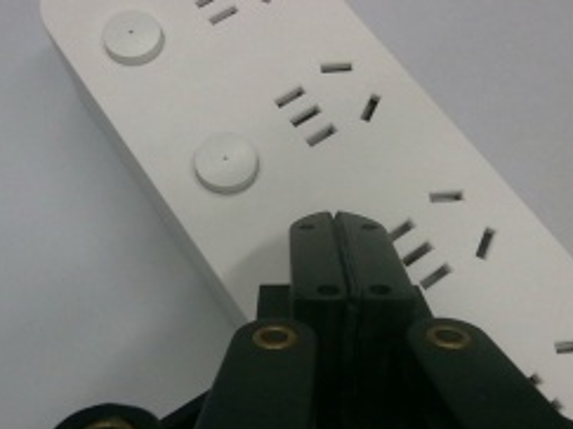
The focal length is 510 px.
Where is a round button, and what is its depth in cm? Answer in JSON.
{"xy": [133, 31], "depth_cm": 12.8}
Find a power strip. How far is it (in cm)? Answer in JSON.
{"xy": [274, 123], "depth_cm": 12.3}
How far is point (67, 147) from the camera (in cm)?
15.4
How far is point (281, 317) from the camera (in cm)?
9.2
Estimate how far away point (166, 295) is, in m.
0.14
